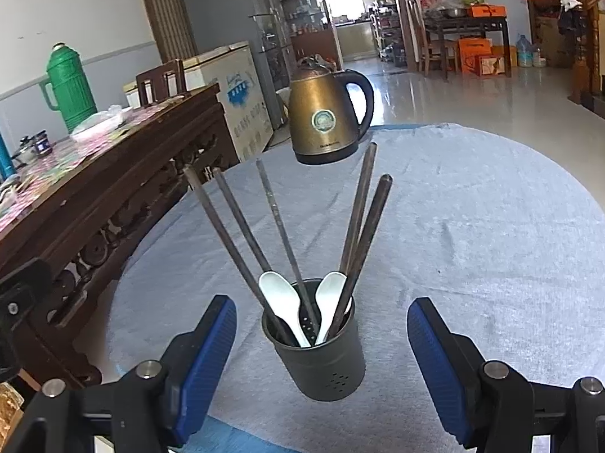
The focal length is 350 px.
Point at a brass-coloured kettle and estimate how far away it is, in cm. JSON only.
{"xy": [326, 132], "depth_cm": 75.8}
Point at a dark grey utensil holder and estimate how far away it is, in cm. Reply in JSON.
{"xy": [329, 371], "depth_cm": 27.7}
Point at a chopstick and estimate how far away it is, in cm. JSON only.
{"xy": [363, 183], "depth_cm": 28.2}
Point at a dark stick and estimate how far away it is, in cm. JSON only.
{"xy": [257, 252], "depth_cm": 30.7}
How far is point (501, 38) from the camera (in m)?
3.56
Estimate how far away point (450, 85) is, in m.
3.42
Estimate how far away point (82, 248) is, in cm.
51.2
